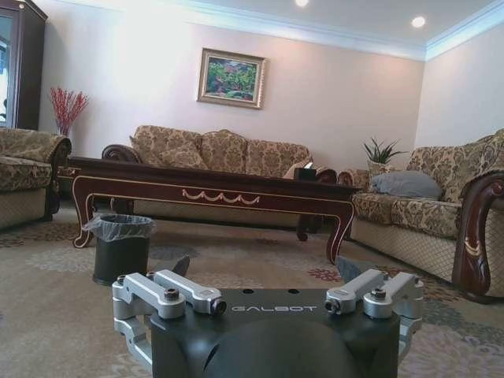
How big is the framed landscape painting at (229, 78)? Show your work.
True size ≈ 77.4 cm
Edges: (200, 74), (263, 83)
Size in pixels = √((263 - 200)² + (83 - 74)²) = 64 px
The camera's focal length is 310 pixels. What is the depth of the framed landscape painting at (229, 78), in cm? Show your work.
Depth = focal length × true size / size in pixels = 310 × 77.4 / 64 = 374.9 cm
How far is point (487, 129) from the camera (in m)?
3.115
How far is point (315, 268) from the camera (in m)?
1.793
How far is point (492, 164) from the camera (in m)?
2.065
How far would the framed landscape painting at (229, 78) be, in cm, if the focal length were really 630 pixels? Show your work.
Depth = focal length × true size / size in pixels = 630 × 77.4 / 64 = 761.9 cm
